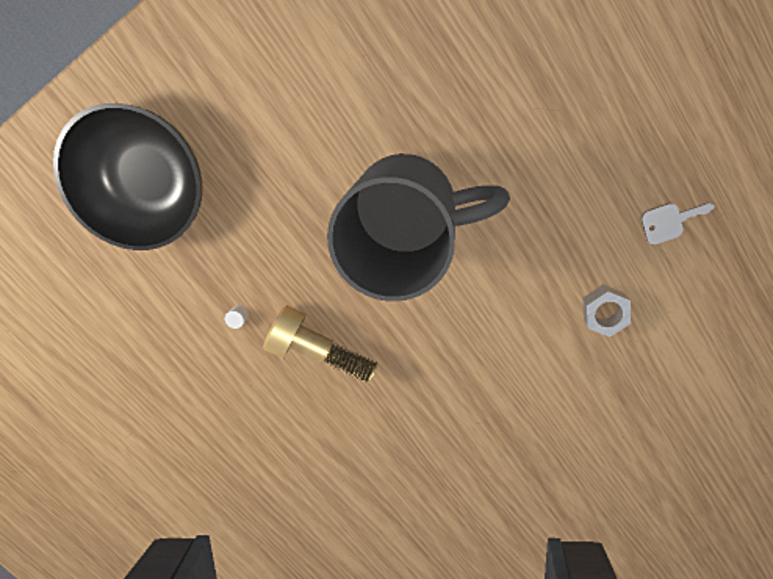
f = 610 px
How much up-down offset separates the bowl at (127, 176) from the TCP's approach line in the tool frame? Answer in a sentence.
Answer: The TCP, moving up or down in the tool frame to center on the bowl at (127, 176), needs to go 9 mm up.
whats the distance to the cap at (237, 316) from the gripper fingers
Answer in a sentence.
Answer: Right now, the cap at (237, 316) is 385 mm from the gripper tips.
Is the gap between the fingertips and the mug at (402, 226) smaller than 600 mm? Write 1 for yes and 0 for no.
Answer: 1
